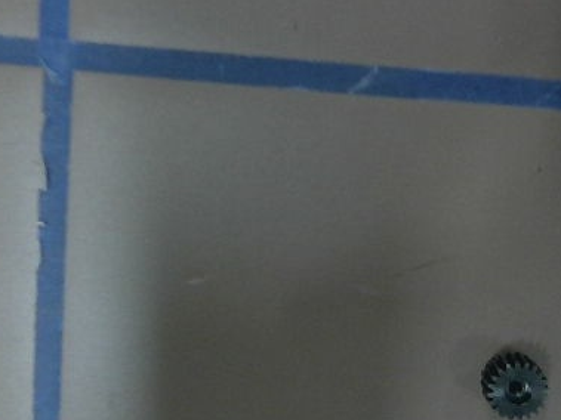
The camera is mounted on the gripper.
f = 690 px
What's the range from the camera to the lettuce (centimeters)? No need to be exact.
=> Not visible.
Estimate, in the real 3D scene, the distance from the point at [526, 265] to the point at [486, 299]. Use centimeters. No need to be exact.
=> ~2 cm.
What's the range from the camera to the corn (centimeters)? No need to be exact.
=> Not in this picture.
the depth at the small dark toothed bearing gear (centimeters)? No need to be exact.
=> ~24 cm.
